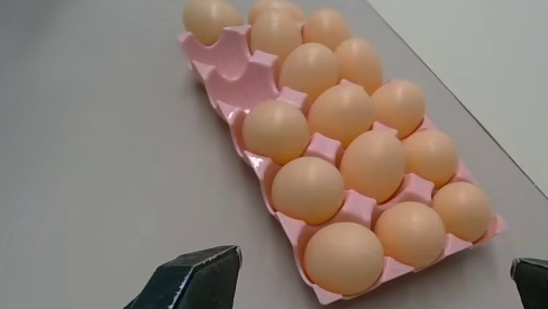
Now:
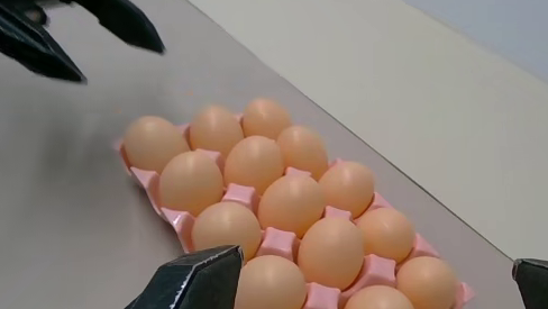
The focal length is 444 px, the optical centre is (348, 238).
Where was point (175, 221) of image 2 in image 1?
[229, 116]
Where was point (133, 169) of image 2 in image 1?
[194, 62]
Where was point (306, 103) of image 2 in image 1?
[369, 19]
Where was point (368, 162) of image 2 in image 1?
[424, 86]
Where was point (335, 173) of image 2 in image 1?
[387, 90]
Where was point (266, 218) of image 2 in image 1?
[315, 123]
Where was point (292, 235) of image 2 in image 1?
[337, 143]
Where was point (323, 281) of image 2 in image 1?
[362, 190]
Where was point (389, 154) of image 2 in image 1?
[446, 81]
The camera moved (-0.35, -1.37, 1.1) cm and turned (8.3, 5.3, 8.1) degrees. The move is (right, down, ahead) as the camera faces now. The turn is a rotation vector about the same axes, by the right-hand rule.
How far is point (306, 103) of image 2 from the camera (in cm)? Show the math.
In image 1: (369, 19)
Lens distortion: small
With the camera's turn undone = (369, 19) rotated by (-8.3, -5.3, -8.1) degrees = (303, 96)
Disparity in y = 96 − 103 = -7 px, too small to triangulate
Estimated depth ≈ 46.2 cm
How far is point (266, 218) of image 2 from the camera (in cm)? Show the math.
In image 1: (315, 123)
Lens distortion: small
With the camera's turn undone = (315, 123) rotated by (-8.3, -5.3, -8.1) degrees = (263, 197)
Disparity in y = 197 − 218 = -21 px
Pixels from centre = 197 − 238 = -41 px
Depth = (focal length × move down − pixels from centre × move ahead) ÷ disparity = (444 × (-1.37) − (-41) × 1.1) ÷ (-21) = (-608.28 − (-45.1)) ÷ (-21) = -563.18 ÷ (-21) = 26.8 cm
